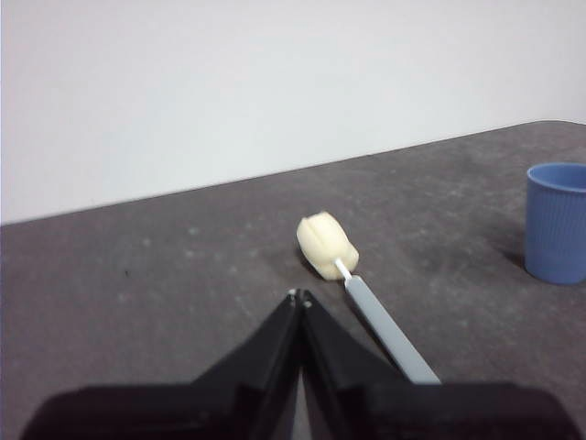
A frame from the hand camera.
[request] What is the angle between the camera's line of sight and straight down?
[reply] about 66°
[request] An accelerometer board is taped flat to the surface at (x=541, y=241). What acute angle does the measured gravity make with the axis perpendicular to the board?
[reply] about 81°
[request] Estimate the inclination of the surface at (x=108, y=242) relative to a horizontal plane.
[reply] about 0°
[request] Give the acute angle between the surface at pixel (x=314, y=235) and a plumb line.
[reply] about 51°
